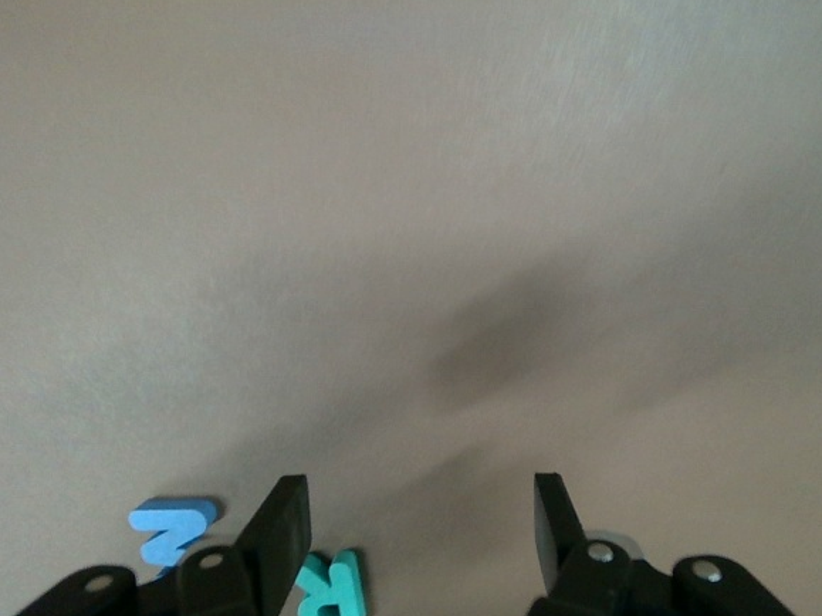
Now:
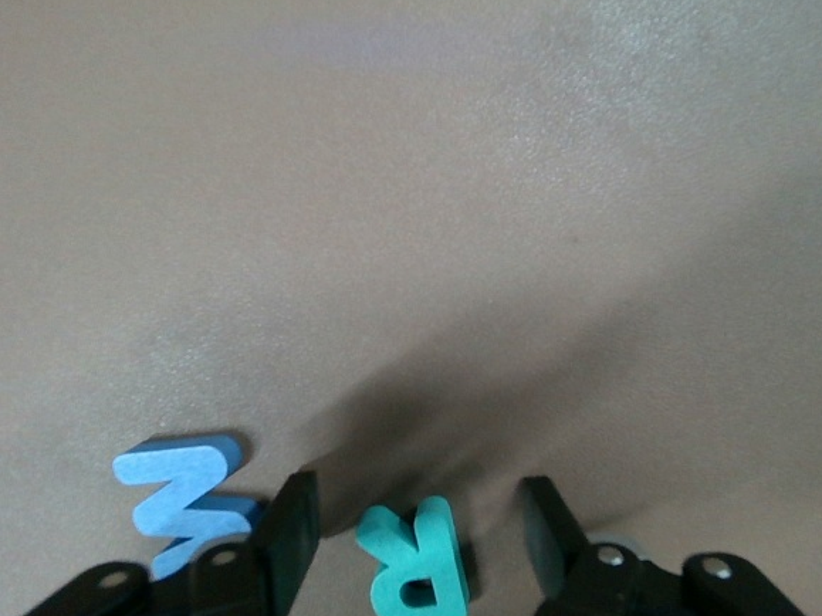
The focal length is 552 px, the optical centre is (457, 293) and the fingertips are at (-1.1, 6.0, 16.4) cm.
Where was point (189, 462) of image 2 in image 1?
[181, 519]
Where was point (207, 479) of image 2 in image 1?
[193, 531]
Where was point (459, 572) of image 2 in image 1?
[357, 601]
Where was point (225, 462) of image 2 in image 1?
[205, 520]
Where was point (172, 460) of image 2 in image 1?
[169, 517]
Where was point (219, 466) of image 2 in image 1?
[201, 523]
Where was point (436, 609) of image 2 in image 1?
out of view
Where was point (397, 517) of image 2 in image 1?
[320, 562]
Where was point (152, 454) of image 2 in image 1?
[155, 512]
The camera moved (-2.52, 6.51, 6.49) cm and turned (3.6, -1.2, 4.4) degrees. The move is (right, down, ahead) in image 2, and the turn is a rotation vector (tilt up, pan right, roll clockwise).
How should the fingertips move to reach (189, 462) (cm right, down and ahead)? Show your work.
In image 1: (181, 519)
Lens distortion: small
With the camera's turn undone = (181, 519) rotated by (-3.6, 1.2, -4.4) degrees = (207, 579)
Parallax in y = 579 − 462 = 117 px
Pixels from centre = 579 − 293 = 286 px
Depth = (focal length × move down − pixels from centre × move ahead) ÷ parallax = (552 × 6.51 − 286 × 6.49) ÷ 117 = (3593.52 − 1856.14) ÷ 117 = 1737.38 ÷ 117 = 14.8 cm
Right of the camera = (x − centre x) × depth ÷ focal length = (189 − 457) × 14.8 ÷ 552 = -7.2 cm
Down from the camera = (y − centre y) × depth ÷ focal length = (462 − 293) × 14.8 ÷ 552 = 4.5 cm
From the fingertips = (right, down, depth) − fingertips = (-7.2, 4.5, 14.8) − (-1.1, 6.0, 16.4) = (-6.1, -1.5, -1.6) cm
Would closing now pinch that exact spot? no
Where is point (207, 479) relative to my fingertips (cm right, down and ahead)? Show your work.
In image 1: (193, 531)
Lens distortion: small
With the camera's turn undone = (193, 531) rotated by (-3.6, 1.2, -4.4) degrees = (220, 591)
Parallax in y = 591 − 479 = 112 px
Pixels from centre = 591 − 293 = 298 px
Depth = (focal length × move down − pixels from centre × move ahead) ÷ parallax = (552 × 6.51 − 298 × 6.49) ÷ 112 = (3593.52 − 1934.02) ÷ 112 = 1659.5 ÷ 112 = 14.8 cm
Right of the camera = (x − centre x) × depth ÷ focal length = (207 − 457) × 14.8 ÷ 552 = -6.7 cm
Down from the camera = (y − centre y) × depth ÷ focal length = (479 − 293) × 14.8 ÷ 552 = 5.0 cm
From the fingertips = (right, down, depth) − fingertips = (-6.7, 5.0, 14.8) − (-1.1, 6.0, 16.4) = (-5.6, -1.0, -1.6) cm
Would closing now pinch that exact spot? no
